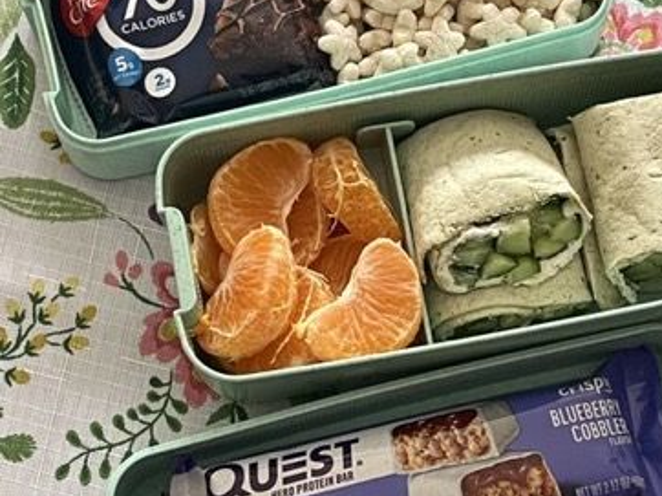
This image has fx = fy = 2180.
To fit around the mandarin orange segment at pixel [251, 297], the fingers should spread 2.3 cm.
The quest bar wrapper at pixel [423, 495] lies at roughly 64.8 cm from the camera.
The actual length of the mandarin orange segment at pixel [251, 297] is close to 4.1 cm.
Along the camera's viewing axis, the mandarin orange segment at pixel [251, 297] is 64.1 cm out.
